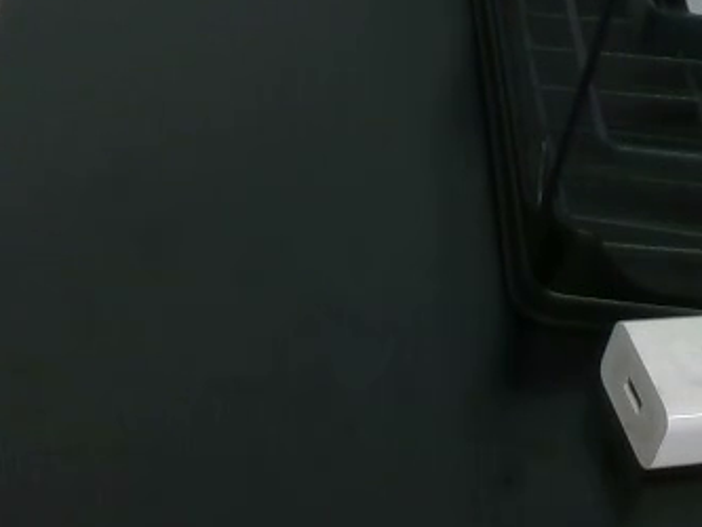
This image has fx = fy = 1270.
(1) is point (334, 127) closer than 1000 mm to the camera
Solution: Yes
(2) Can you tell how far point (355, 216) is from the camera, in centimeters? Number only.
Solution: 52.9
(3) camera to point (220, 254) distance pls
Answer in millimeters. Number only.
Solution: 499
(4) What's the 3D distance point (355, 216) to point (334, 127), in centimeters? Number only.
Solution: 6.5
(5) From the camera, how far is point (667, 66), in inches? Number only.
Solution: 25.1
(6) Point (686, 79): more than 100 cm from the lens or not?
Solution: No
